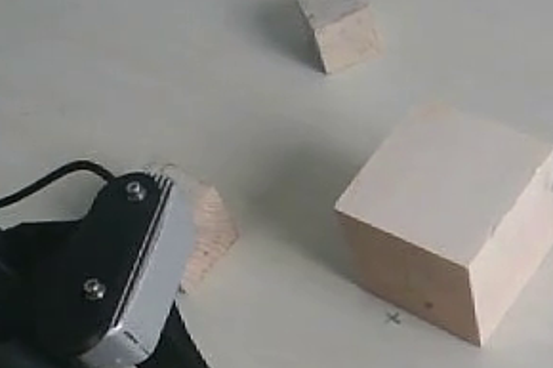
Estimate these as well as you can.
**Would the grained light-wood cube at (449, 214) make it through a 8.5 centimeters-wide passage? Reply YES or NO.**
NO

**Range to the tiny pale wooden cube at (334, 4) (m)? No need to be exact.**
0.60 meters

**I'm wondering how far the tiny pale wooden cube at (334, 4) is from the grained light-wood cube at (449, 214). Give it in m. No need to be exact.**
0.22 meters

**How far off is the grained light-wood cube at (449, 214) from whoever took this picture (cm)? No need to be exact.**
45 centimeters

